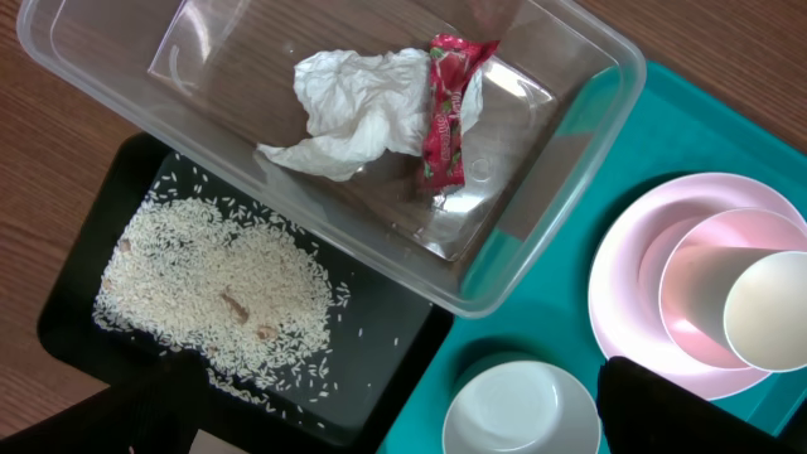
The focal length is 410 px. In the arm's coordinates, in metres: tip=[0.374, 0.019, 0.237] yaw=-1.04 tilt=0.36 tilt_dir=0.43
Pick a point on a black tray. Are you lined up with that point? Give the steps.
Black tray: pixel (387, 310)
Spot straight below the gripper: (393, 257)
Error right in the picture ≈ -0.004 m
Error up in the picture ≈ -0.059 m
Picture right, in the arm's axes = (cos(yaw), sin(yaw)) = (cos(-1.04), sin(-1.04)) = (0.506, -0.862)
Picture up, in the arm's axes = (-sin(yaw), cos(yaw)) = (0.862, 0.506)
Move = error right × picture right + error up × picture up = -0.004 × (0.506, -0.862) + (-0.059) × (0.862, 0.506) = (-0.053, -0.026) m
Goal = tip + move = (0.374, 0.019) + (-0.053, -0.026) = (0.321, -0.007) m
Distance to move = √((-0.053)² + (-0.026)²) = 0.059 m
Lined up (within 0.02 m)? 0.059 ≥ 0.02, so no
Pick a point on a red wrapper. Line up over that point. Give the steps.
Red wrapper: pixel (458, 54)
Spot straight below the gripper: (393, 257)
Error right in the picture ≈ 0.047 m
Error up in the picture ≈ 0.141 m
Picture right, in the arm's axes = (cos(yaw), sin(yaw)) = (cos(-1.04), sin(-1.04)) = (0.506, -0.862)
Picture up, in the arm's axes = (-sin(yaw), cos(yaw)) = (0.862, 0.506)
Move = error right × picture right + error up × picture up = 0.047 × (0.506, -0.862) + 0.141 × (0.862, 0.506) = (0.145, 0.031) m
Goal = tip + move = (0.374, 0.019) + (0.145, 0.031) = (0.519, 0.050) m
Distance to move = √(0.145² + 0.031²) = 0.148 m
Lined up to begin with (within 0.02 m)? 0.148 ≥ 0.02, so no
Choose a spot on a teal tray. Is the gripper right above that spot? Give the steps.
Teal tray: pixel (685, 136)
Spot straight below the gripper: (393, 257)
Error right in the picture ≈ 0.237 m
Error up in the picture ≈ 0.087 m
Picture right, in the arm's axes = (cos(yaw), sin(yaw)) = (cos(-1.04), sin(-1.04)) = (0.506, -0.862)
Picture up, in the arm's axes = (-sin(yaw), cos(yaw)) = (0.862, 0.506)
Move = error right × picture right + error up × picture up = 0.237 × (0.506, -0.862) + 0.087 × (0.862, 0.506) = (0.195, -0.160) m
Goal = tip + move = (0.374, 0.019) + (0.195, -0.160) = (0.569, -0.141) m
Distance to move = √(0.195² + (-0.160)²) = 0.252 m
Lined up (within 0.02 m)? 0.252 ≥ 0.02, so no
